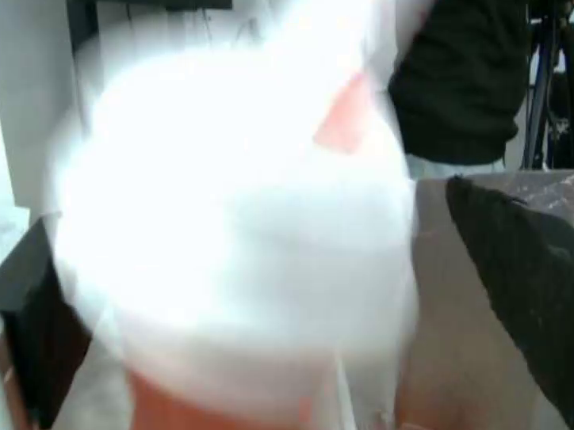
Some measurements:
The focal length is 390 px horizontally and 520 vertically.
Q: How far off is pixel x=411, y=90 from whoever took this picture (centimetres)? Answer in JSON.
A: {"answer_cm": 97.3}
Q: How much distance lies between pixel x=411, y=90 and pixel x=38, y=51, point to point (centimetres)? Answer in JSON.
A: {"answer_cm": 83.3}
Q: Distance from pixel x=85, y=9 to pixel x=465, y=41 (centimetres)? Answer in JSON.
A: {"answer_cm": 81.4}
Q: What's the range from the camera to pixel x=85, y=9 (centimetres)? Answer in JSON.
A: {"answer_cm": 66.8}
